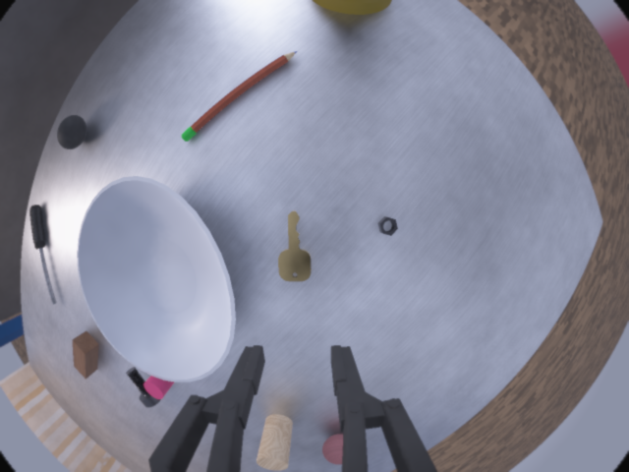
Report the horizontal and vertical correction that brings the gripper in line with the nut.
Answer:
right by 69 millimetres, up by 57 millimetres
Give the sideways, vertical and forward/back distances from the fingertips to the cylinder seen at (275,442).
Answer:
left by 28 millimetres, down by 144 millimetres, forward by 23 millimetres
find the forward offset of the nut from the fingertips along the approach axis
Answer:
69 millimetres
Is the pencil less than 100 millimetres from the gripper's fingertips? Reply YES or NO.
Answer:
NO
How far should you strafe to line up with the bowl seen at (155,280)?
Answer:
left by 135 millimetres
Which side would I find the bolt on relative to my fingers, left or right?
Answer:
left
